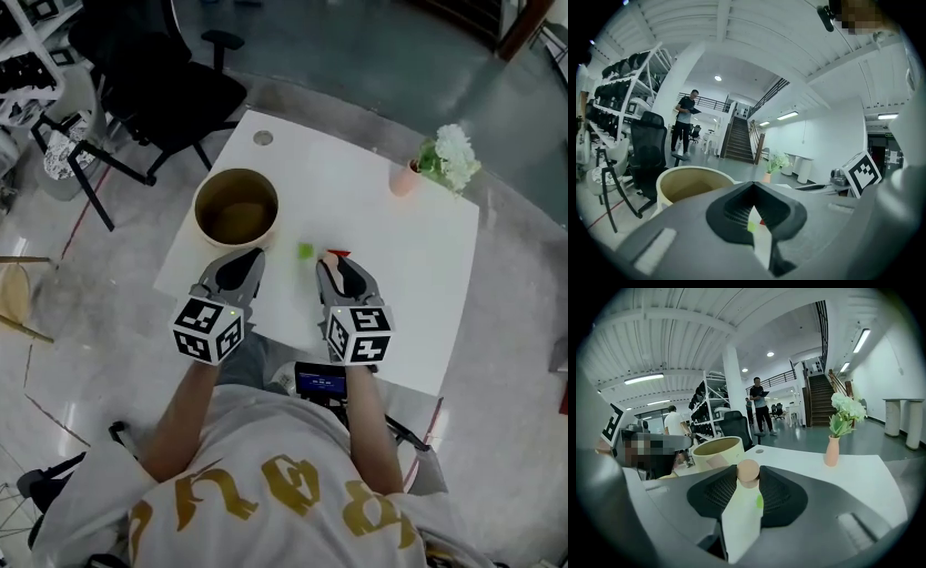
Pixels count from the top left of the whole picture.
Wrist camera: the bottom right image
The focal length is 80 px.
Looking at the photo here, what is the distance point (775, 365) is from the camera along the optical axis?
17.764ft

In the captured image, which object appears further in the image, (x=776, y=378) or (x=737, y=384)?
(x=776, y=378)

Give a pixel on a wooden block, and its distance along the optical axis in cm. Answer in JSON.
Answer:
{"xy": [748, 473], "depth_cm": 9.8}

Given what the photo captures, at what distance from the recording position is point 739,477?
95mm

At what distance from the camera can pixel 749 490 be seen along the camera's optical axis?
10.06 inches

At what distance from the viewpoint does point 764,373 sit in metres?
6.00

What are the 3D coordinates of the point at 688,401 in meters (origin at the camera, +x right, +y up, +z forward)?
(-4.114, 1.617, 4.678)

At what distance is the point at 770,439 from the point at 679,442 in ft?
7.36

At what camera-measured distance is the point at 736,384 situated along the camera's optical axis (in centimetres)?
155.0

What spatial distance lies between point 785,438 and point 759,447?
169.0cm

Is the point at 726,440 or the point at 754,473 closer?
the point at 754,473

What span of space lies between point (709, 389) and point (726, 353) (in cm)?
87.3

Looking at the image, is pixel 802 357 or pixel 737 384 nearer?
pixel 737 384

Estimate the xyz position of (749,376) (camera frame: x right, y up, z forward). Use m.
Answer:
(-0.033, 4.351, 6.674)

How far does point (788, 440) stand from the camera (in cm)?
186.7

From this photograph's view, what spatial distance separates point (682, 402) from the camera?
14.524 feet

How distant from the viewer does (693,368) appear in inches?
82.86

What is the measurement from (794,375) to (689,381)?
6.47 meters
